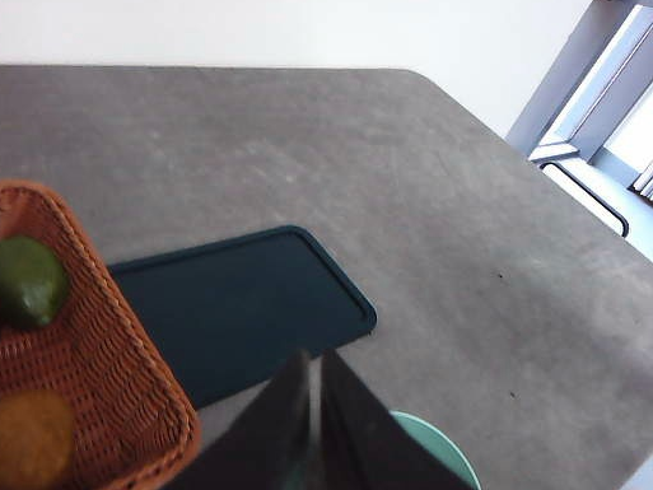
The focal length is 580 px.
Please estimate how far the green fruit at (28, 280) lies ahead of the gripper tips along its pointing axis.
0.283 m

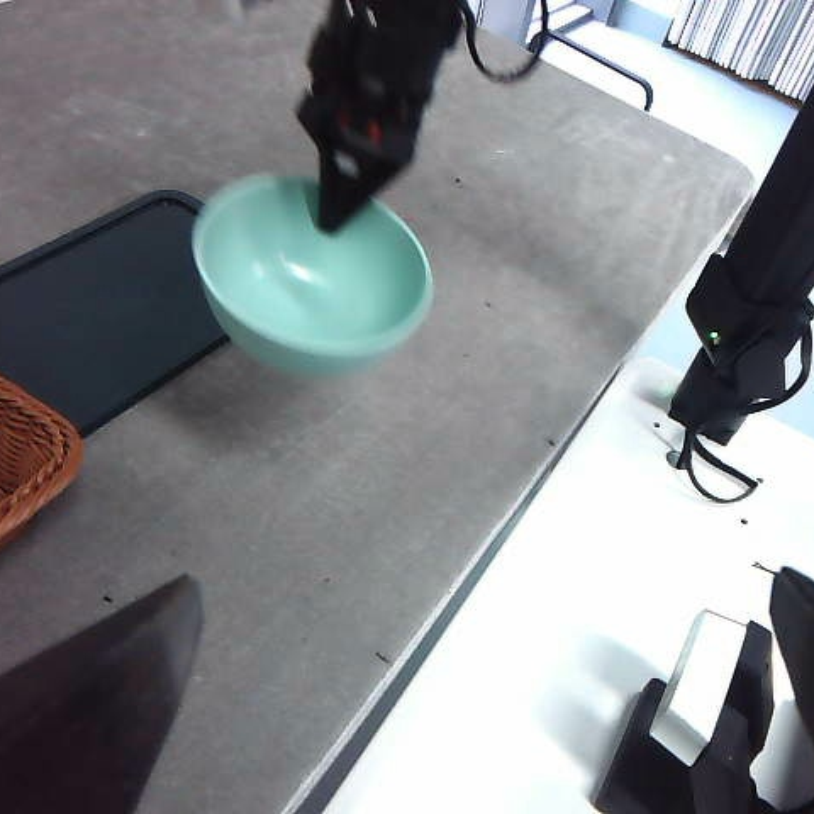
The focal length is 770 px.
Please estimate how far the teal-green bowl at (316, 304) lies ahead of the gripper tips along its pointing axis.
0.401 m

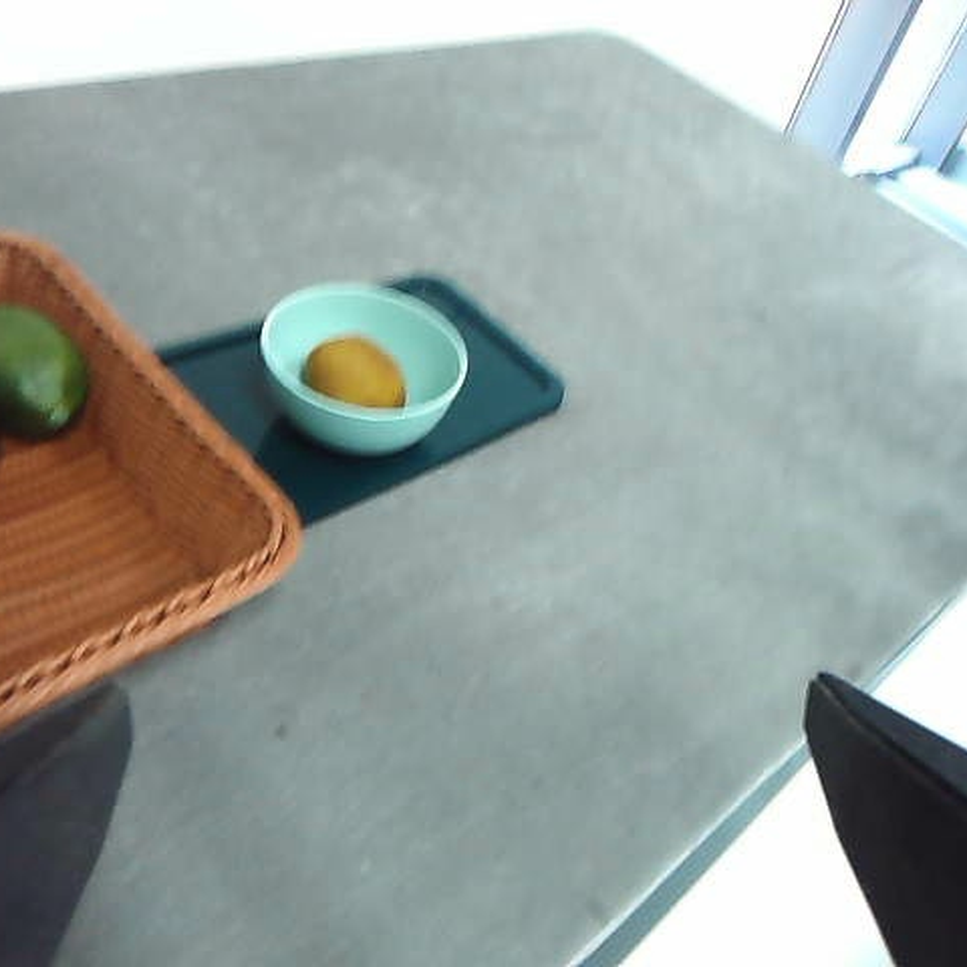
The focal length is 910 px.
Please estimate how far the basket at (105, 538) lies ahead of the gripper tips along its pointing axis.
0.320 m

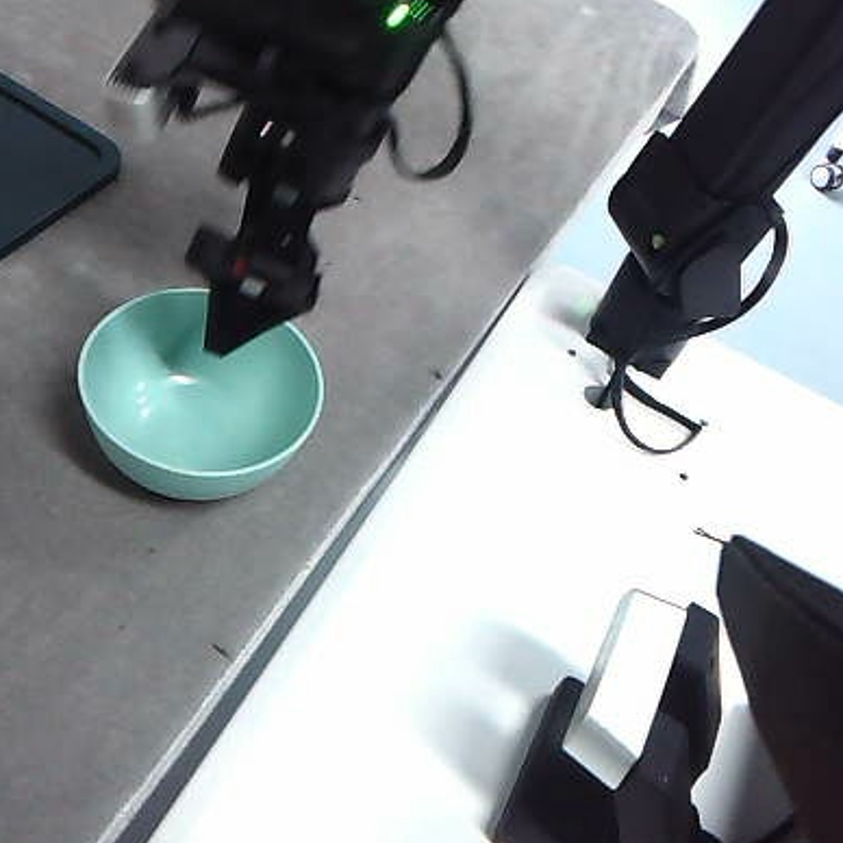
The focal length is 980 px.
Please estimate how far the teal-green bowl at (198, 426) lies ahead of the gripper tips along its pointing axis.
0.378 m

